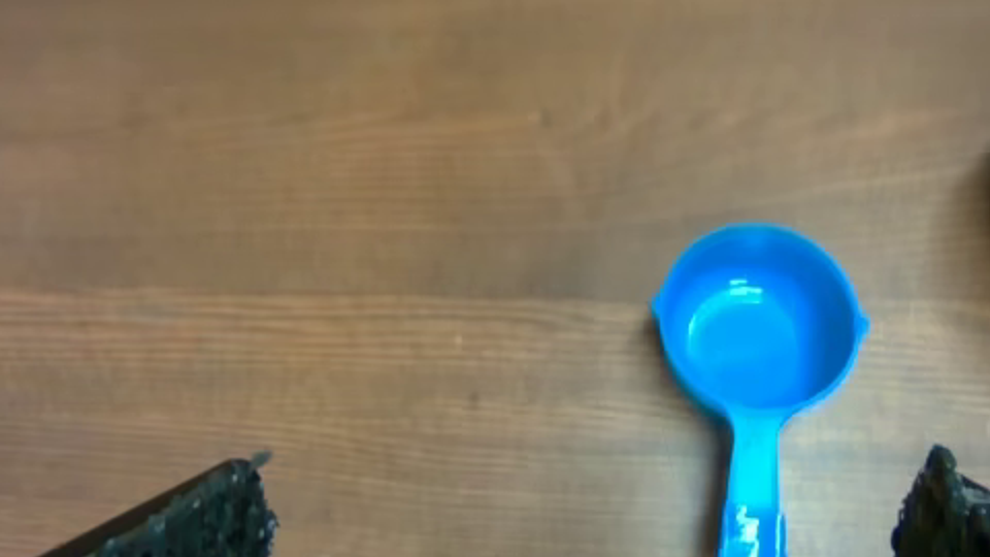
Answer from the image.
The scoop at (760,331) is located 25.4cm from the end effector's fingertips.
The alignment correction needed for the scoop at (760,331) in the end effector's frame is 8.2cm right and 10.7cm down.
